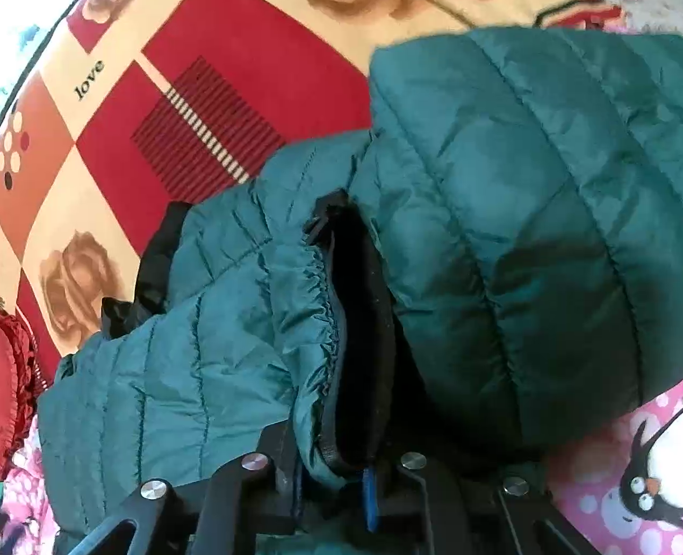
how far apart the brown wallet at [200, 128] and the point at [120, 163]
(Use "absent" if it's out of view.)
absent
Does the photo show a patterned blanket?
Yes
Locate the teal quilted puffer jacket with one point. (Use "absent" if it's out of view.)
[540, 211]
